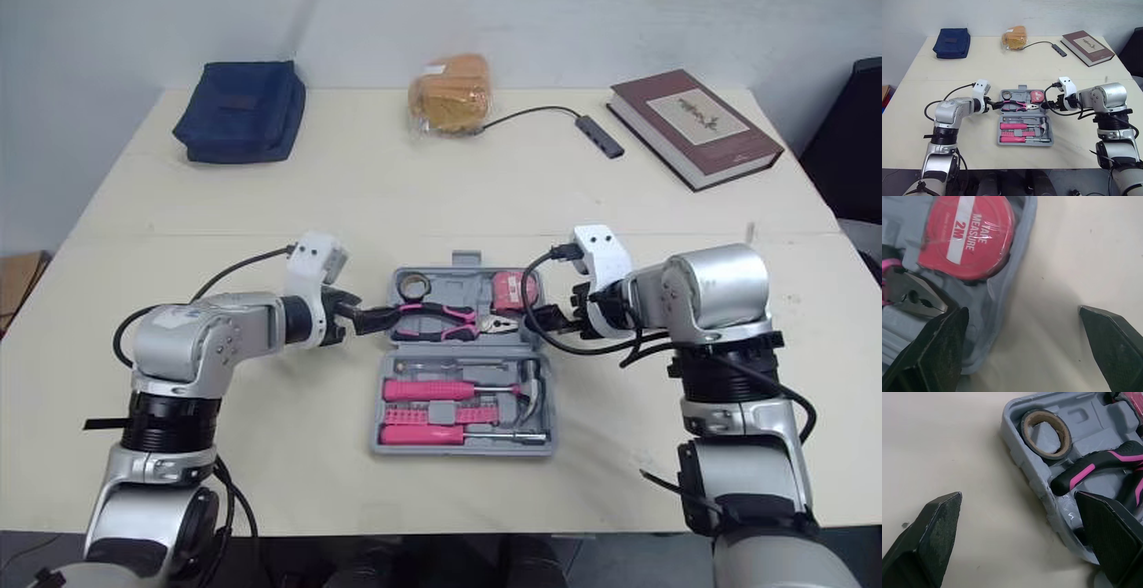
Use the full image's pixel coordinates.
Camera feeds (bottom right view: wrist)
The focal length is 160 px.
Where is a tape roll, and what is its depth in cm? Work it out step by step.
Pixel: (1045, 431)
Edge pixels: (1025, 413), (1066, 454)
Apparent span = √((1066 − 1025)² + (454 − 413)²) = 58 px
Real span ≈ 4.1 cm
Depth = focal length × real span ÷ apparent span = 160 × 4.1 ÷ 58 = 11.3 cm
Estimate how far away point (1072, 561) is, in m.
0.109
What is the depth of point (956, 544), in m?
0.089
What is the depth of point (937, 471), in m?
0.100
